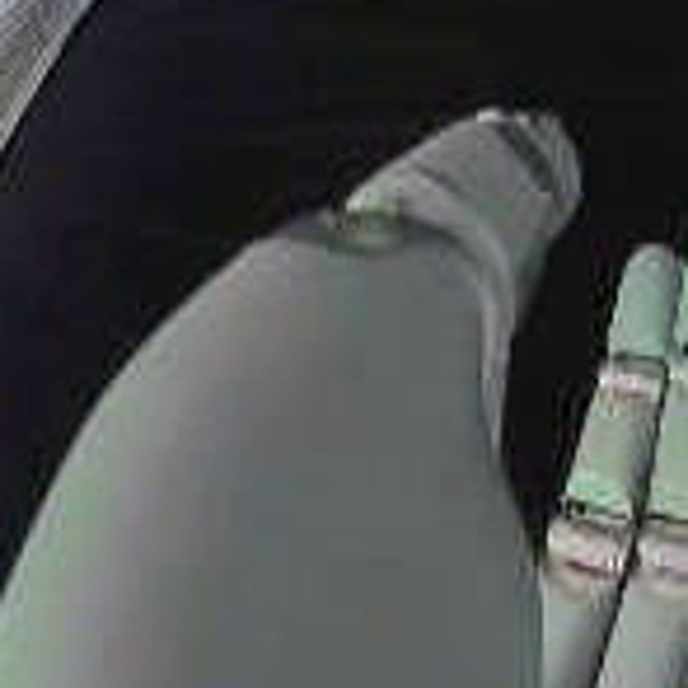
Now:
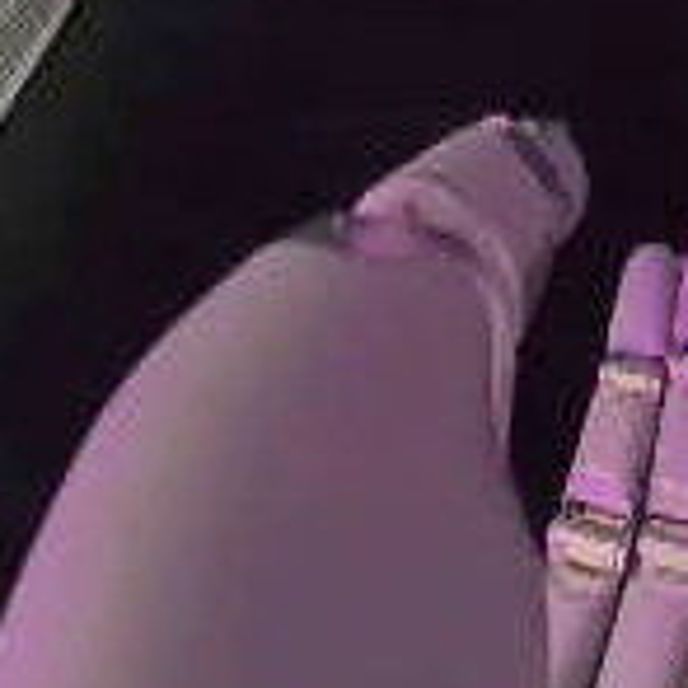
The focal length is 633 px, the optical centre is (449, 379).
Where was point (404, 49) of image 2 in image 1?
[406, 56]
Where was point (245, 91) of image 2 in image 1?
[247, 106]
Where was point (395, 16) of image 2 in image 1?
[395, 24]
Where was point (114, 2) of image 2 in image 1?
[112, 26]
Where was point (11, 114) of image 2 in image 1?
[12, 142]
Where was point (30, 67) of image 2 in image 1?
[30, 95]
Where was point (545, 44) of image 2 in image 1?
[547, 43]
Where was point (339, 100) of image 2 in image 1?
[341, 111]
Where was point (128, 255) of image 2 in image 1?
[133, 276]
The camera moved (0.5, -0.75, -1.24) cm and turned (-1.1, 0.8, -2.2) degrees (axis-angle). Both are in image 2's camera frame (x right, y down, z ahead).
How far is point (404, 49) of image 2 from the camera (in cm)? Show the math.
Same point in image 1: (406, 56)
Lens distortion: too large to triangulate
Depth by eye ≈ 88.9 cm
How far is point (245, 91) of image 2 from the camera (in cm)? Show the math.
Same point in image 1: (247, 106)
Lens distortion: too large to triangulate
Depth by eye ≈ 94.0 cm
